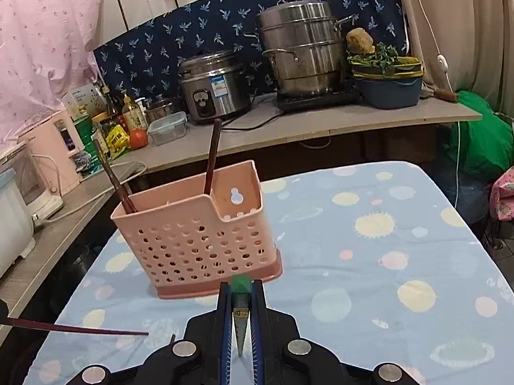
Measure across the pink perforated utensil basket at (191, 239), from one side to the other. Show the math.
Actual size ≈ 15.9 cm
Edges: (179, 180), (212, 293)
Size in pixels = √((212 - 179)² + (293 - 180)²) = 118 px
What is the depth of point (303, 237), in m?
0.437
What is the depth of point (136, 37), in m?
1.118
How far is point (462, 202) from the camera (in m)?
0.877
